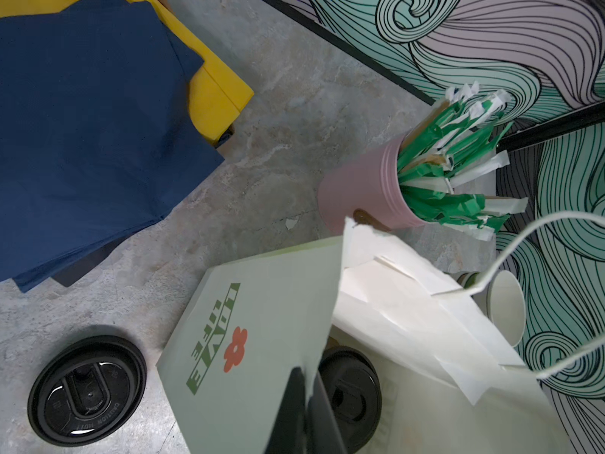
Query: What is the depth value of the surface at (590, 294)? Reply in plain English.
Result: From where the picture was taken, the surface at (590, 294) is about 0.536 metres away.
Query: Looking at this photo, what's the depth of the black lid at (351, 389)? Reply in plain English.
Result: The camera's distance to the black lid at (351, 389) comes out to 0.231 metres.
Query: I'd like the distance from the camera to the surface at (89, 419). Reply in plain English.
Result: The surface at (89, 419) has a depth from the camera of 0.229 metres.
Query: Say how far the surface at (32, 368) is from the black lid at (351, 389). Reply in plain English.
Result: The 3D distance between the surface at (32, 368) and the black lid at (351, 389) comes to 0.303 metres.
